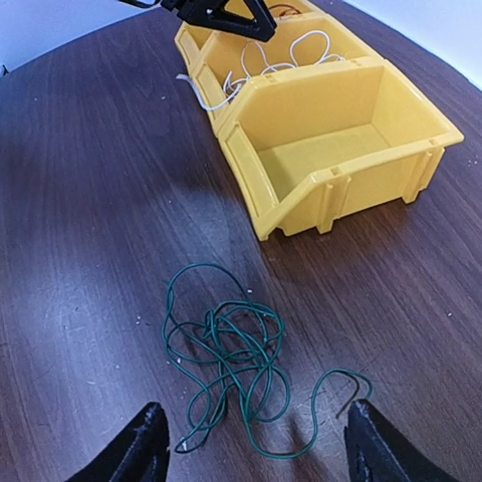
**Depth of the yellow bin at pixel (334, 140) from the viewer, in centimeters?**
33.5 cm

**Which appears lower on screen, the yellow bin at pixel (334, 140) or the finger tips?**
the finger tips

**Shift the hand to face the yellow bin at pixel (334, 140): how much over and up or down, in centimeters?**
8.3 cm right, 4.6 cm up

